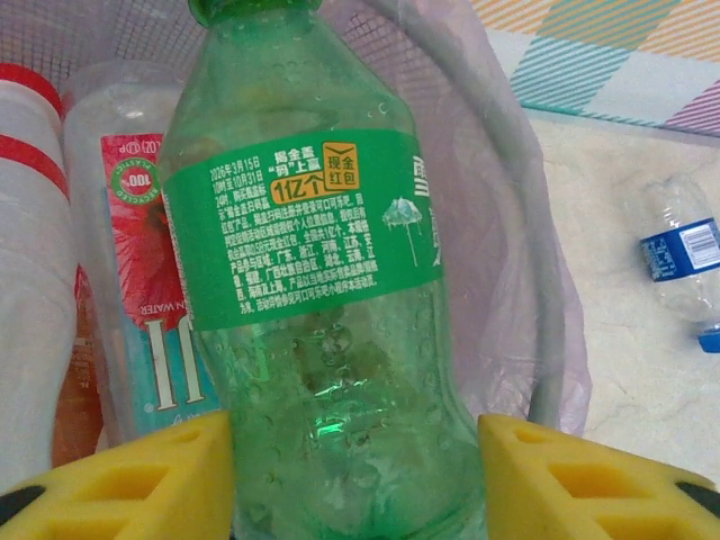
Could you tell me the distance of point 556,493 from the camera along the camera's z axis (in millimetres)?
61

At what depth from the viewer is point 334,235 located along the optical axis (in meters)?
0.079

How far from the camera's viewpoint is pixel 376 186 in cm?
8.3

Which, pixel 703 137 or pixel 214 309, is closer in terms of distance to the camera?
pixel 214 309

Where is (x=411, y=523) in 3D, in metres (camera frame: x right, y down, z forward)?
(0.011, 0.046, 0.080)

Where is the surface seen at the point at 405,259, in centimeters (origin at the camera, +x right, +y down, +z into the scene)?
(1.0, -0.2, 8.5)

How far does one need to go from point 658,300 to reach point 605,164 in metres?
0.142

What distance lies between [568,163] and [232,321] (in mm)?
444

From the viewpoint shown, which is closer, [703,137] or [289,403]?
[289,403]

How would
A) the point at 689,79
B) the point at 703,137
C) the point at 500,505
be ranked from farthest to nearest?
the point at 703,137
the point at 689,79
the point at 500,505

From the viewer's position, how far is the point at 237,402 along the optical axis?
0.084 m

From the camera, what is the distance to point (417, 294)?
87mm

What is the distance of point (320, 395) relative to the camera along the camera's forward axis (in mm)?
81

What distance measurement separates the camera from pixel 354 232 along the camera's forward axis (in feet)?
0.264

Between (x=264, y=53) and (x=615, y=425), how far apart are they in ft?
1.407

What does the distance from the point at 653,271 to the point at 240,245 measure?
0.432 meters

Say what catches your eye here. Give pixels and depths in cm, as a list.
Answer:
- green bottle (305, 225): 7.8 cm

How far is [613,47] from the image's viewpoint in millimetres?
375
